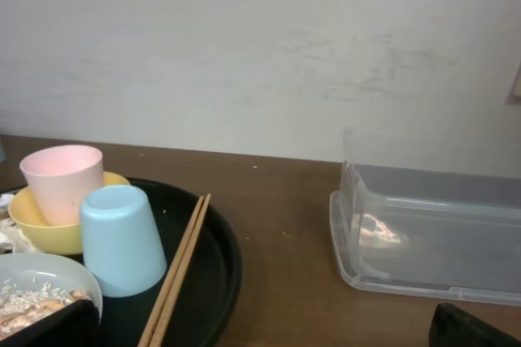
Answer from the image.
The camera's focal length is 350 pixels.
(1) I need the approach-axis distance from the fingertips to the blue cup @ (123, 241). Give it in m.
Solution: 0.180 m along the approach axis.
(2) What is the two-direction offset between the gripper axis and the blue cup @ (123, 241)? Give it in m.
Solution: Move 0.120 m left and 0.091 m down.
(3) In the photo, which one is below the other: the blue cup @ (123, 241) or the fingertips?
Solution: In the photo, the fingertips are below the blue cup @ (123, 241).
